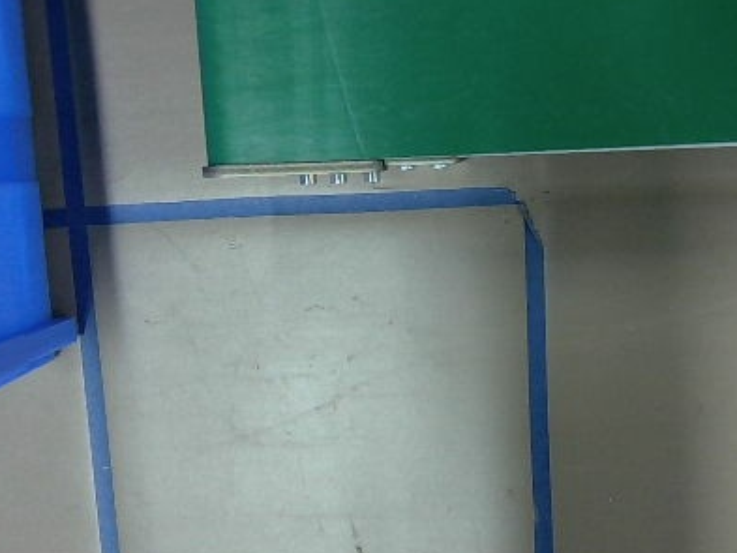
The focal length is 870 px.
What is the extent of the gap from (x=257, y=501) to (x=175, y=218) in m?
0.161

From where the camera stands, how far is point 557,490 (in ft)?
1.539

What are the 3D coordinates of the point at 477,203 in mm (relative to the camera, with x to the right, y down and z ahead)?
(57, -38, 454)

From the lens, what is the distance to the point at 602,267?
1.480ft

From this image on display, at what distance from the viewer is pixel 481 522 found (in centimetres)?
47.6

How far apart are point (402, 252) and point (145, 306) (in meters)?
0.140

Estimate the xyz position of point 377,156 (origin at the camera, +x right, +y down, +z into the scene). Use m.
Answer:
(0.004, -0.053, 0.385)

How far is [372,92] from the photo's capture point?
0.382 meters

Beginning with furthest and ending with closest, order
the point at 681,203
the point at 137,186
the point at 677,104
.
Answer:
the point at 137,186 > the point at 681,203 > the point at 677,104

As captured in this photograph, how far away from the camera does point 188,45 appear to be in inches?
18.08

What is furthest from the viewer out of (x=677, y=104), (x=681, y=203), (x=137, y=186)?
(x=137, y=186)

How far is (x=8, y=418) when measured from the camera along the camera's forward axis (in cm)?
49.6

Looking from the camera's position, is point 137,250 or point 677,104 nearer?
point 677,104

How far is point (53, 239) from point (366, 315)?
6.66 inches

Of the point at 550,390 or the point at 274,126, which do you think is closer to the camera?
the point at 274,126

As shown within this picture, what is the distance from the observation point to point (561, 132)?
37.5 cm

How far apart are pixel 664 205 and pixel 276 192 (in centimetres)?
20.4

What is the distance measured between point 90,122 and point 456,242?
19.9 cm

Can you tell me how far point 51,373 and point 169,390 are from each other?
6.4cm

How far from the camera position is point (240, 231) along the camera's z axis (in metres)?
0.469

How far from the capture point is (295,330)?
0.473 m

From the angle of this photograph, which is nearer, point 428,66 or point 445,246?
point 428,66

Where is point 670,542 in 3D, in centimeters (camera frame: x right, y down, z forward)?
(16.7, 14.8, 46.6)
